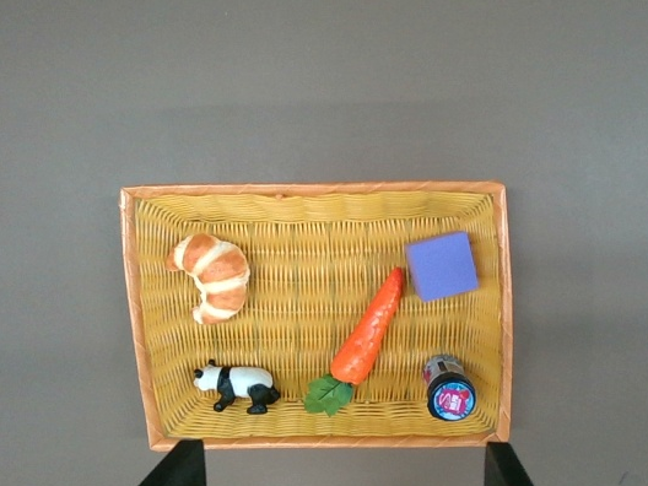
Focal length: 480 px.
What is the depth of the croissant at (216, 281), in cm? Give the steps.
Physical span ≈ 9.5 cm
Edge pixels: (191, 236), (234, 313)
Apparent span = √((234 - 191)² + (313 - 236)²) = 88 px
Distance from the camera = focal length · physical span / apparent span = 480 · 9.5 / 88 = 51.8 cm
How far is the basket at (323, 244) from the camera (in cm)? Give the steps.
Physical span ≈ 39.7 cm
Edge pixels: (132, 318), (511, 312)
Apparent span = √((511 - 132)² + (318 - 312)²) = 379 px
Distance from the camera = focal length · physical span / apparent span = 480 · 39.7 / 379 = 50.3 cm
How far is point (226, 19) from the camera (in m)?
0.52
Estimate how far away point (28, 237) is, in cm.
54.3
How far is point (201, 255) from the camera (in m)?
0.50
